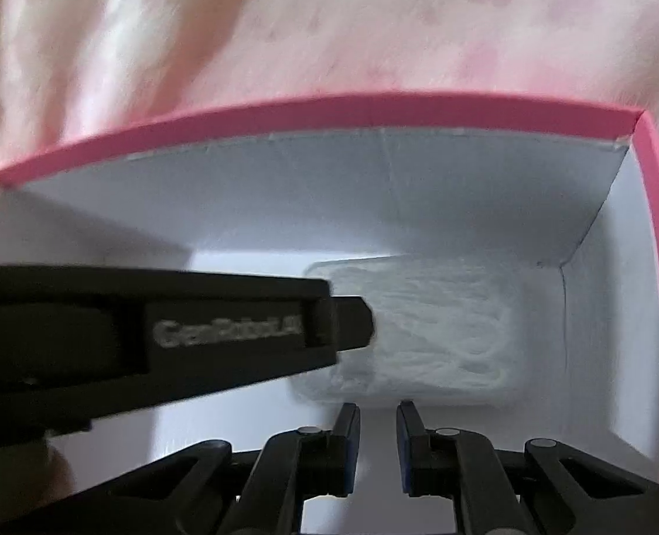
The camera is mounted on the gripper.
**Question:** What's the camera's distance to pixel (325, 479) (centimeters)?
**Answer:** 8.4 centimeters

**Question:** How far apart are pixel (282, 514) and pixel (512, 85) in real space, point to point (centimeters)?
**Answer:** 14.9 centimeters

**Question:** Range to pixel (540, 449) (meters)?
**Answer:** 0.080 meters

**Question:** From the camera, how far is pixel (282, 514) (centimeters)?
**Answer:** 6.0 centimeters

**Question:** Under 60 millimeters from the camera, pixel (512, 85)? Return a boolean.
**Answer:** False

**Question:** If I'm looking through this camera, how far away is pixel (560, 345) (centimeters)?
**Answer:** 16.7 centimeters

